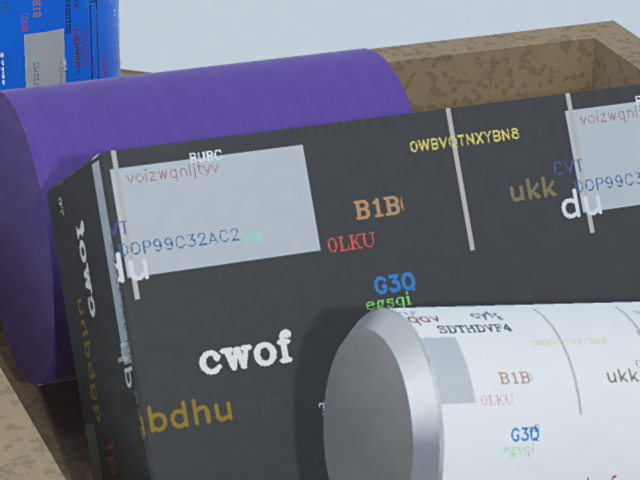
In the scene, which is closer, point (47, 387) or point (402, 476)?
point (402, 476)

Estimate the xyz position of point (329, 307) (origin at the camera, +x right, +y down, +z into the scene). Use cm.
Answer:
(0.2, 1.6, 61.1)

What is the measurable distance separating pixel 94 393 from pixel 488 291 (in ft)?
0.326

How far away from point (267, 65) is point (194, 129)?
0.039 metres

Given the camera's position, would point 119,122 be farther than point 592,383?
Yes

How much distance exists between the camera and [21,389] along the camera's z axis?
74.8 centimetres

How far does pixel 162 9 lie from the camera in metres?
3.347

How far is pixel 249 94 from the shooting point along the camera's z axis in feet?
2.319

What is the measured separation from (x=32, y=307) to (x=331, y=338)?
0.123 metres

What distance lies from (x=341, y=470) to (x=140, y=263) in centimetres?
7.7

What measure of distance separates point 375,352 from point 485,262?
9.3 cm

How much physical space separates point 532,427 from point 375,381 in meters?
0.034

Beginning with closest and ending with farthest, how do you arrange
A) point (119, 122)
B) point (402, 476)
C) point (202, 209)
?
point (402, 476) < point (202, 209) < point (119, 122)

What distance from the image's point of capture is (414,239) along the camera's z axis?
62.0 cm

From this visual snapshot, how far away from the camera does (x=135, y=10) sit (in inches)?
131.60

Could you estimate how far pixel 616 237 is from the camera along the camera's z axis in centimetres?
63.7

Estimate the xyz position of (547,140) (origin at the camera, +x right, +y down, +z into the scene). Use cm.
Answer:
(5.6, -2.4, 63.4)

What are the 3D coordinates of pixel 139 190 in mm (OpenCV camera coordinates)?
(-42, -11, 601)

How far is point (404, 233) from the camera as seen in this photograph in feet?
2.033

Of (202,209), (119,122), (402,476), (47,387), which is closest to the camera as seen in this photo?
(402,476)

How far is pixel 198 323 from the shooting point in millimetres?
601

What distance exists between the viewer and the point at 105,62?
0.844 m

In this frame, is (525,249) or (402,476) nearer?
(402,476)
